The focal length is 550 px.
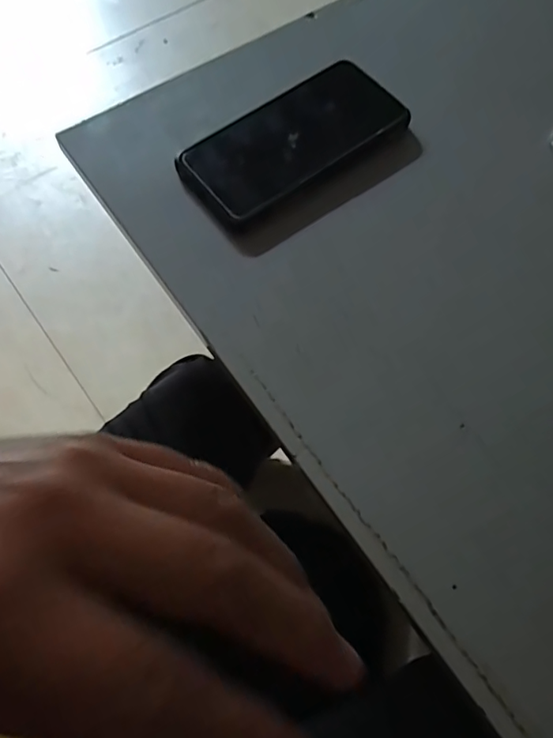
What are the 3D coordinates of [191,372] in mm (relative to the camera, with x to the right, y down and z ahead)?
(-78, 3, 501)

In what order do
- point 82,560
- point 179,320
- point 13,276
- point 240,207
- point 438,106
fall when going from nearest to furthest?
1. point 82,560
2. point 240,207
3. point 438,106
4. point 13,276
5. point 179,320

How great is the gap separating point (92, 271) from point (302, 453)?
83.4cm

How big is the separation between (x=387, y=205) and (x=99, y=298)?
791mm

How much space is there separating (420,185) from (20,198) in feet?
3.12

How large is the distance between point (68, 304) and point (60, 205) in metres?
0.21

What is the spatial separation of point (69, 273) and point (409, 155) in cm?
79.1

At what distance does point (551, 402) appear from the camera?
0.36 m

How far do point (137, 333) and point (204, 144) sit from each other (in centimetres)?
75.4

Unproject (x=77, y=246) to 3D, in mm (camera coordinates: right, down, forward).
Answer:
(-371, -230, 1025)

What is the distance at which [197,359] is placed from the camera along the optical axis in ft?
1.65

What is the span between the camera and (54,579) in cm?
11.3

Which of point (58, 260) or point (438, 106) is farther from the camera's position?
point (58, 260)

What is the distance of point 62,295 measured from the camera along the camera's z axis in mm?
1049

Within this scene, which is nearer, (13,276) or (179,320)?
(13,276)

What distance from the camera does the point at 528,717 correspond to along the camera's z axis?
279mm

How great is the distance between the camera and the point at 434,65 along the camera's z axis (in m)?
0.43

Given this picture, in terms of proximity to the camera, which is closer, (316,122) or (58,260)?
(316,122)

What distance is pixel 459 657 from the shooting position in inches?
11.21

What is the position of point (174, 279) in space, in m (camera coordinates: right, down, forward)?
(-0.070, -0.061, 0.374)

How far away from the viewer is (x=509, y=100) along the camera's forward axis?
1.402 ft

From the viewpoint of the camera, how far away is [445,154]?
414mm

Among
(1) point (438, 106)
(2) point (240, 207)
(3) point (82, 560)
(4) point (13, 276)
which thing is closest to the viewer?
(3) point (82, 560)
